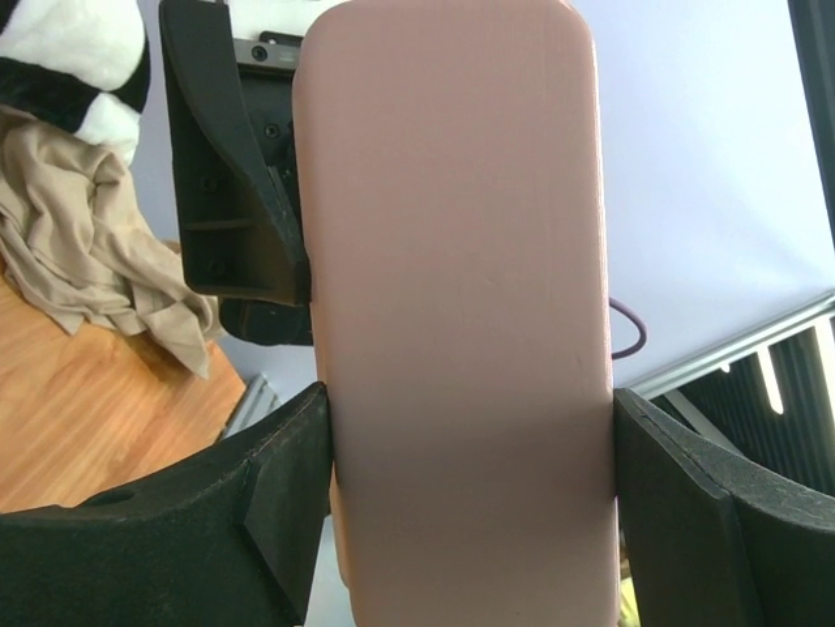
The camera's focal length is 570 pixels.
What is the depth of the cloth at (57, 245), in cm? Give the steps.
True span ≈ 14.9 cm
Edges: (8, 278), (135, 194)
Span in the image = sqrt((135 - 8)^2 + (278 - 194)^2) = 152 px
Distance from the camera = focal length * true span / span in the image = 570 * 14.9 / 152 = 55.9 cm
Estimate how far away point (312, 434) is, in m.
0.110
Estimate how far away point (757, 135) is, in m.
0.860
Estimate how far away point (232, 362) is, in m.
0.850
